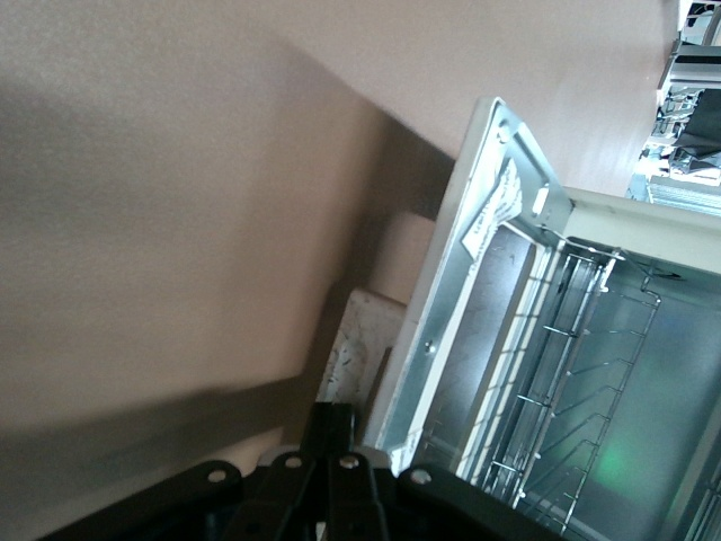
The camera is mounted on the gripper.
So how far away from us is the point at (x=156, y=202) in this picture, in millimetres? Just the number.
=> 112
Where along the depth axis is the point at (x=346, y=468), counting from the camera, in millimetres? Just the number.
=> 105
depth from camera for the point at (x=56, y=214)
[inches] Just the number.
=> 3.8
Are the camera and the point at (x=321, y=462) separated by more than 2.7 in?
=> yes
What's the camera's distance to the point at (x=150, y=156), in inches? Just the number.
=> 4.2
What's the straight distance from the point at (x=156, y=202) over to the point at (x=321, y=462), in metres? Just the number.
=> 0.081
